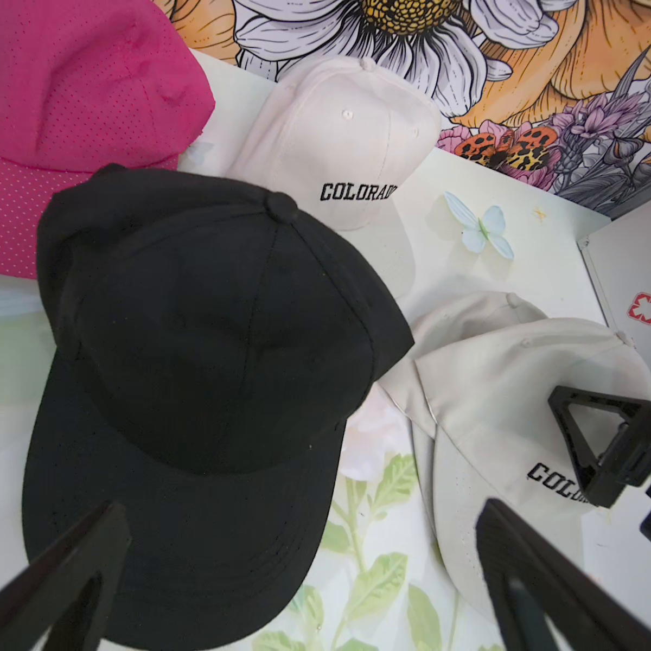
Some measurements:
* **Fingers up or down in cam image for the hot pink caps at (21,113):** Up.
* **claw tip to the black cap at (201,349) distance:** 3.2 inches.
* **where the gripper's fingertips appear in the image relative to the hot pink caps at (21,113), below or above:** Below.
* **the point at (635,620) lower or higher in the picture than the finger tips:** Lower.
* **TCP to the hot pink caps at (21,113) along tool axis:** 7.2 inches.
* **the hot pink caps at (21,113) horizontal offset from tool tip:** Left 6.7 inches.
